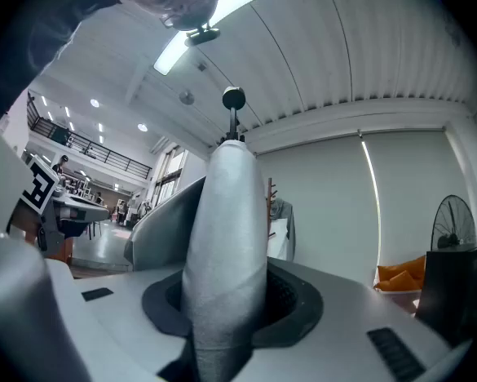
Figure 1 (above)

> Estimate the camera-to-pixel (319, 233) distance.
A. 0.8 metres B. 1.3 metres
B.
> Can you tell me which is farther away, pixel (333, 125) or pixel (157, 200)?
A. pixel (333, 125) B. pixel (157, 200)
B.
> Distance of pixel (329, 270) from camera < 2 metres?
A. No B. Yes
B.
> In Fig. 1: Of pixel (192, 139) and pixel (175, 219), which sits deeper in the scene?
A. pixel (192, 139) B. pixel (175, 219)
A.
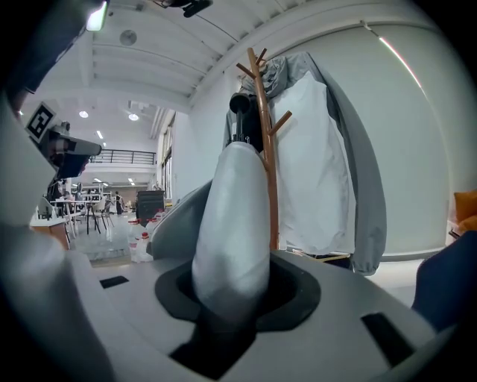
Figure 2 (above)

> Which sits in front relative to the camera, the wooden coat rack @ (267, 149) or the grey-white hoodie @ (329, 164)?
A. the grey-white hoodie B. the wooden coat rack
A.
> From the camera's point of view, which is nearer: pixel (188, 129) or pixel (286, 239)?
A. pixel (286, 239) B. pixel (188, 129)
A.
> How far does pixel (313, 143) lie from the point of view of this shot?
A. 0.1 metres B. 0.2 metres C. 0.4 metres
B.
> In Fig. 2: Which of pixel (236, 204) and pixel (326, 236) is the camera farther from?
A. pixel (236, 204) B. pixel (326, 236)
B.
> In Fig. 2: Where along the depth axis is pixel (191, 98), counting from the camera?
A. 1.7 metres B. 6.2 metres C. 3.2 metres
A.
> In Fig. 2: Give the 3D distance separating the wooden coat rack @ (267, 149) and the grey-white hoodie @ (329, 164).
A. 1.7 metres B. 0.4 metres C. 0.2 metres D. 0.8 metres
C.
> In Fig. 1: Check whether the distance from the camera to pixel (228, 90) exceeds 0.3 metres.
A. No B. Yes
A.
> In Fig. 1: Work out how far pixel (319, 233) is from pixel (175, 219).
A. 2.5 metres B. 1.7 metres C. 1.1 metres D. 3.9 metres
B.
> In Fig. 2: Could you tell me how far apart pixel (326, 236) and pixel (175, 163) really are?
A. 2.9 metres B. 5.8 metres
A.
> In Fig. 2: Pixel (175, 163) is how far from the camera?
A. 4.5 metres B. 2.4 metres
B.
